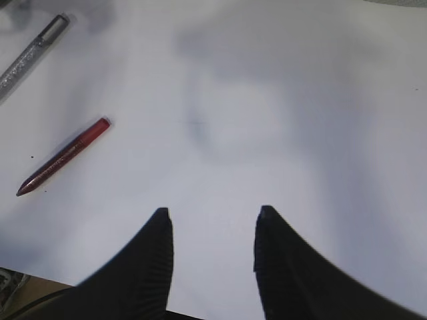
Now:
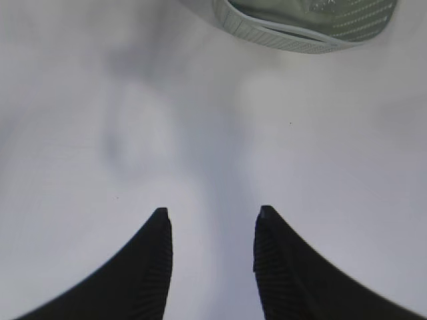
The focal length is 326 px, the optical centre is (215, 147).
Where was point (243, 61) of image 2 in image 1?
[359, 23]
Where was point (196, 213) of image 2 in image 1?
[306, 187]
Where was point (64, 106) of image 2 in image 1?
[179, 84]
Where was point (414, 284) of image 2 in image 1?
out of view
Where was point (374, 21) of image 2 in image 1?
out of view
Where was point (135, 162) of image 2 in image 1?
[244, 136]
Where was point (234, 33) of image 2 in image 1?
out of view
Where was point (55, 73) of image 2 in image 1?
[171, 53]
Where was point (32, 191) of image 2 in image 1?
[154, 162]
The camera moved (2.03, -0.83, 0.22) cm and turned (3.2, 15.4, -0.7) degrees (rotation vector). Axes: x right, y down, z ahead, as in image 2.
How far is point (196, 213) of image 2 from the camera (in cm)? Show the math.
Same point in image 1: (306, 187)
Lens distortion: small
With the camera's turn undone = (306, 187) rotated by (-3.2, -15.4, 0.7) degrees = (216, 204)
Shift in x = 216 - 196 = 20 px
Pixels from centre = 216 - 215 = 1 px
Depth = (focal length * move right - pixels from centre * move ahead) / shift = (326 * 2.03 - 1 * 0.22) / 20 = (661.78 - 0.22) / 20 = 661.56 / 20 = 33.1 cm
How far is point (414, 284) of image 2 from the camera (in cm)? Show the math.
Same point in image 1: out of view, so can't triangulate
Estimated depth ≈ 37.4 cm
